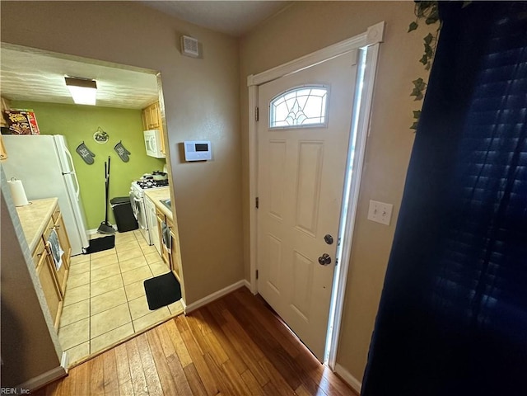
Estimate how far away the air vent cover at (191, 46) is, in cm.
144.4
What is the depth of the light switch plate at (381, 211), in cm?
103.5
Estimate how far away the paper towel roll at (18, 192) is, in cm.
228.1
